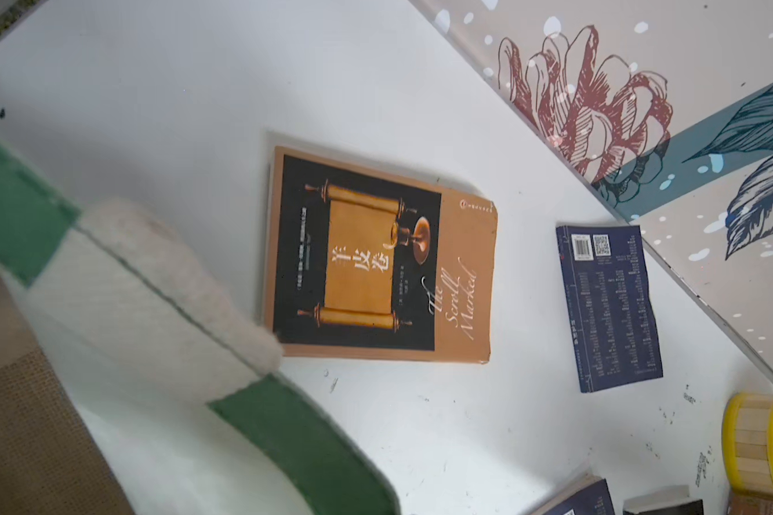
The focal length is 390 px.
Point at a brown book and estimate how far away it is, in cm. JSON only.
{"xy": [380, 247], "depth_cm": 32.8}
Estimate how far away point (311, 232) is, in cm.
30.1
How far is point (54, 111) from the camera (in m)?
0.248
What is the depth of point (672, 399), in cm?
53.7
